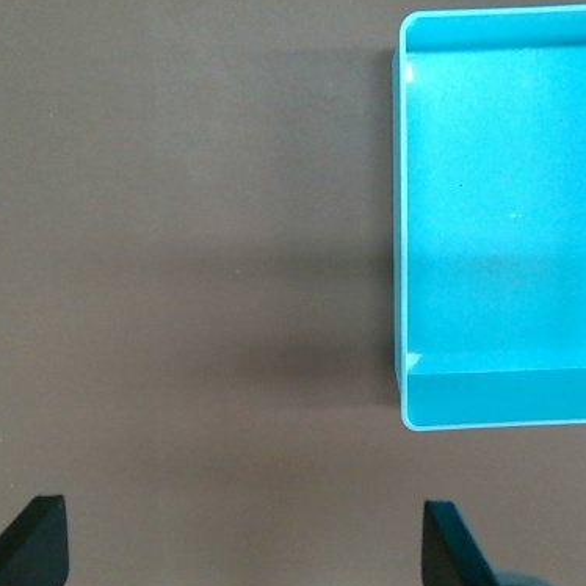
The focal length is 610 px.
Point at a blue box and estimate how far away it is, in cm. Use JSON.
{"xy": [563, 132], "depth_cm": 54.0}
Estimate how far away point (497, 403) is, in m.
0.532
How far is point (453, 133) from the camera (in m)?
0.543
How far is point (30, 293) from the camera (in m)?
0.582
